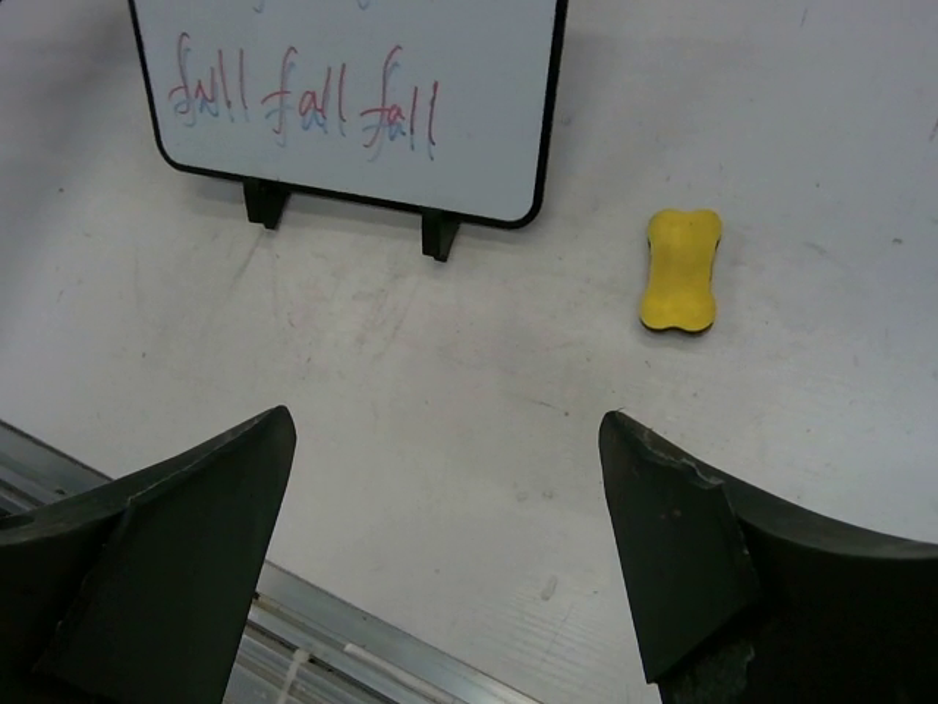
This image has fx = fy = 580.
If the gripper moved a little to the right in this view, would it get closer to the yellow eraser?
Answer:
Yes
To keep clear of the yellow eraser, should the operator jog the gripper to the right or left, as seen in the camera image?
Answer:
Left
